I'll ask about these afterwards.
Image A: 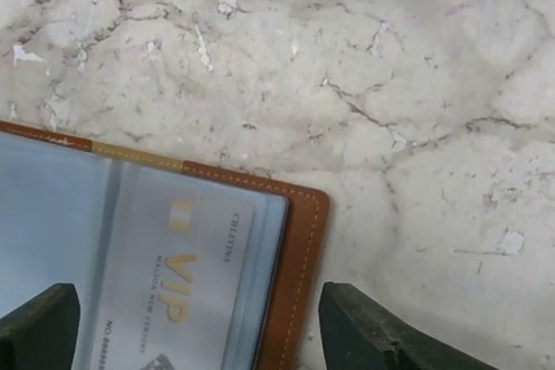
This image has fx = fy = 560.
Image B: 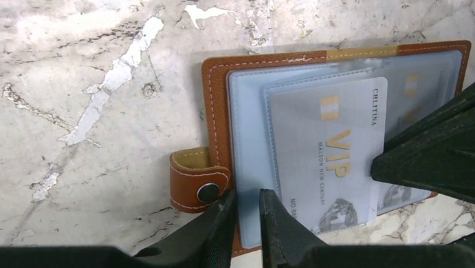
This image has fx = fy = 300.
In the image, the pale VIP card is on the right.
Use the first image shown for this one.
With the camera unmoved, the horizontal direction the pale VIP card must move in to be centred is right.
